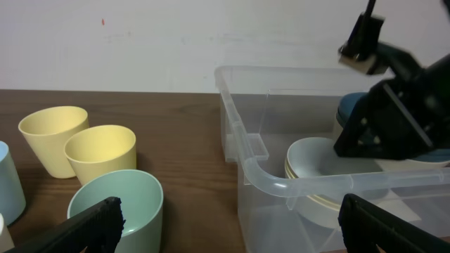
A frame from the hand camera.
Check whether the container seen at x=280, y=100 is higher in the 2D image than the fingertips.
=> yes
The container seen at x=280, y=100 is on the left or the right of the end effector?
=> right
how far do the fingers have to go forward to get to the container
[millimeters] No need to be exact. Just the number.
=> 325
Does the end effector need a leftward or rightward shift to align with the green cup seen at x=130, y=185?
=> left
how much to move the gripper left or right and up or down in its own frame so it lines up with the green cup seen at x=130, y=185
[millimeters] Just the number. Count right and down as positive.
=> (-98, 84)
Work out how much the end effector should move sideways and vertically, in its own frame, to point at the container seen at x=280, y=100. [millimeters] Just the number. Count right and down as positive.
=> (98, 69)
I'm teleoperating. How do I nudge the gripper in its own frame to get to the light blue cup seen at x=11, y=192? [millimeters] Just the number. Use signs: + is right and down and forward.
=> (-236, 102, 120)
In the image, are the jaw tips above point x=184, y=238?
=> yes
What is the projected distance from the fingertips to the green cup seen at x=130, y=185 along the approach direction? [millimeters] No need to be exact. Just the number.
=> 112
